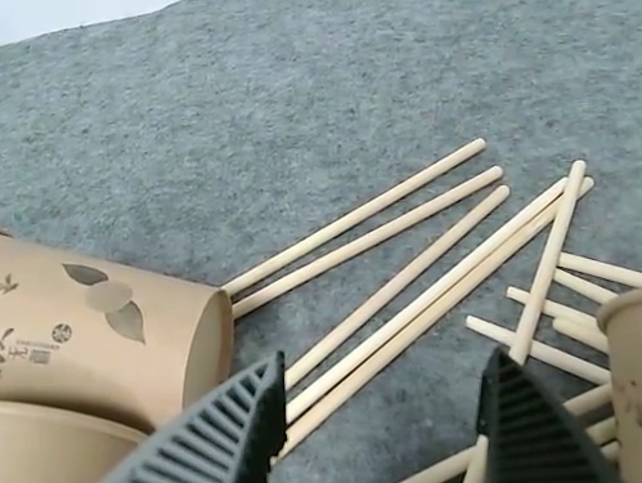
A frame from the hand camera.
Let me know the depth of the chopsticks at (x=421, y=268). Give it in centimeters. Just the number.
22.5
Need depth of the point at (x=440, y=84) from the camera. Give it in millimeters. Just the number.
298
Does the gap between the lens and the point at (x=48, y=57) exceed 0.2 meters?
yes
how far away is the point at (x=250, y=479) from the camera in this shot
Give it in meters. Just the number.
0.096
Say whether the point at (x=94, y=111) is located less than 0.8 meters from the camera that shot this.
yes
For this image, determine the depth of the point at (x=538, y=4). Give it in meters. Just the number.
0.325
